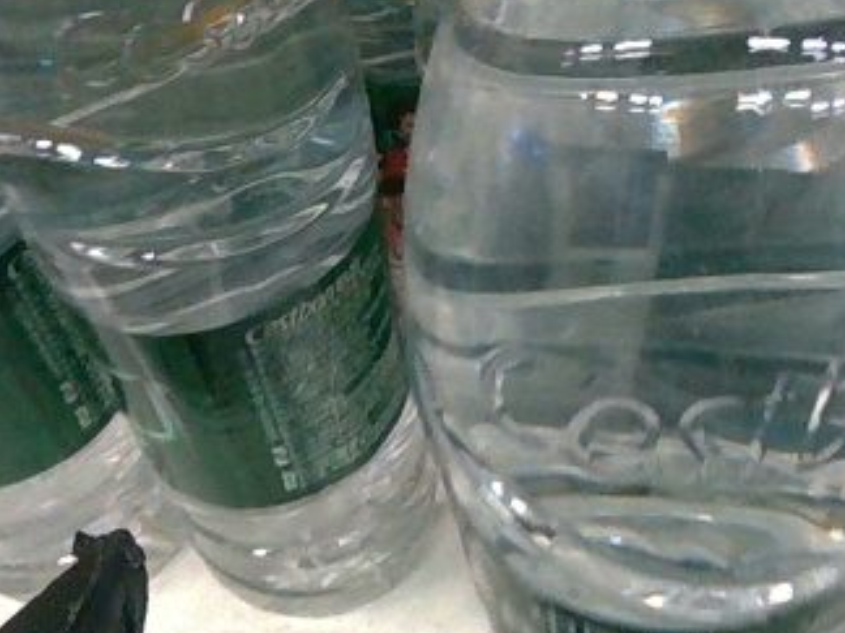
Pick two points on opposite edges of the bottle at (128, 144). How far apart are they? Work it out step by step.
Actual span: about 5.6 cm
Endpoints: (0, 181), (359, 79)
Span in the image = sqrt((359 - 0)^2 + (181 - 79)^2) = 373 px
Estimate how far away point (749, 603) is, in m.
0.093
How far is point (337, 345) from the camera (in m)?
0.185
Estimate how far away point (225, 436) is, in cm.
18.8
